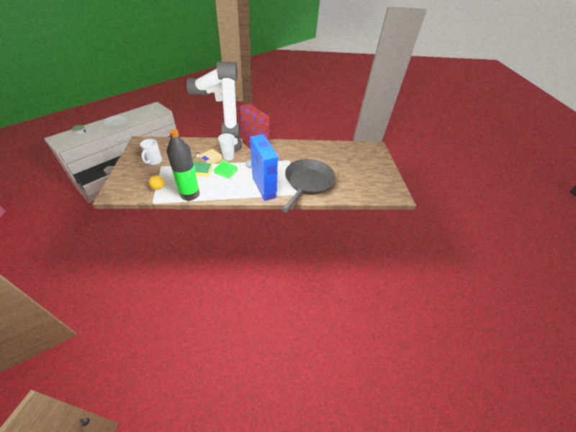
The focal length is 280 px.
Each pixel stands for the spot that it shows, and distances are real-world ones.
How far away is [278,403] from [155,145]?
139.6cm

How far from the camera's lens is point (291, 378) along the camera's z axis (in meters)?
1.497

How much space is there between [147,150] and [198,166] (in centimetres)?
24.2

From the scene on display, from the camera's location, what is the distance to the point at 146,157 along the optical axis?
135.4 centimetres

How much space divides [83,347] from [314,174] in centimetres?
154.7

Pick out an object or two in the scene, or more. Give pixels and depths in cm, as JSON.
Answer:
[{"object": "mug", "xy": [150, 152], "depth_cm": 133.1}, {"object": "pan", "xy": [308, 178], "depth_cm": 137.1}, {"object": "box", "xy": [210, 157], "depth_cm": 140.0}]

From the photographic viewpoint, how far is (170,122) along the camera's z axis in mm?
2395

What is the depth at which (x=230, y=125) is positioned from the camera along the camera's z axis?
1402 millimetres

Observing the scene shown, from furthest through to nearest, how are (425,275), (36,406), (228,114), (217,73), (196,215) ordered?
1. (196,215)
2. (425,275)
3. (228,114)
4. (217,73)
5. (36,406)

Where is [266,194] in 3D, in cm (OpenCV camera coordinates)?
(-9.2, -9.2, 123.0)

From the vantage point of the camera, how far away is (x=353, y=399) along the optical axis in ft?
4.746

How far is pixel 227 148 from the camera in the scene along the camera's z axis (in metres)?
1.382

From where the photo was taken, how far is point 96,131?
2.104m

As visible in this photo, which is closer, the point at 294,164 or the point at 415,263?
the point at 294,164

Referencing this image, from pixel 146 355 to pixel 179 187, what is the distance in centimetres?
99.1

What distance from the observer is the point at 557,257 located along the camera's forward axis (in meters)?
2.162

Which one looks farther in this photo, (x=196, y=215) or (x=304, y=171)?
(x=196, y=215)

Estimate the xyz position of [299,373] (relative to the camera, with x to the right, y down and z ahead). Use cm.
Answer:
(6.0, 84.1, 151.5)
